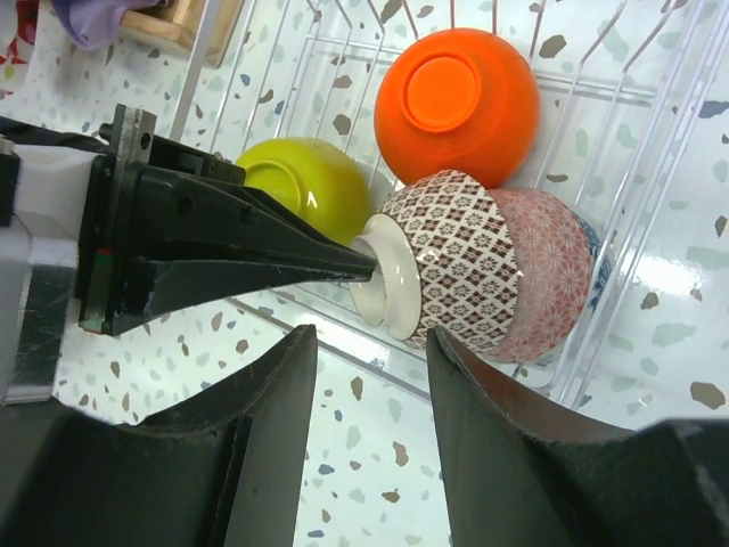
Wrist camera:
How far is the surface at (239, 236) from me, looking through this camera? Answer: 18.2 centimeters
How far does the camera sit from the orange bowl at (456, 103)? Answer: 26.0 centimeters
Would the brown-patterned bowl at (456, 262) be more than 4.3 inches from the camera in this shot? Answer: Yes
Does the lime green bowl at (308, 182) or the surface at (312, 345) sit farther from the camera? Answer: The lime green bowl at (308, 182)
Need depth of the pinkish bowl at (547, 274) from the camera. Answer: 24.1 centimeters
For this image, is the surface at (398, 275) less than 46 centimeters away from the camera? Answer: Yes
